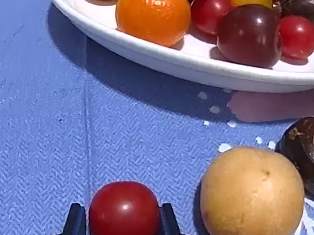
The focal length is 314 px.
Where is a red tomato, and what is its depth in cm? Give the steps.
Position in the image: (123, 217)
Opposite edges: (88, 221), (159, 215)
Span in the image = sqrt((159 - 88)^2 + (221 - 215)^2) = 71 px
Actual span ≈ 2.6 cm
Distance = focal length * actual span / span in the image = 314 * 2.6 / 71 = 11.5 cm
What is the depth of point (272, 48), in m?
0.155
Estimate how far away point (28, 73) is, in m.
0.188
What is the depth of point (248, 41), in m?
0.154
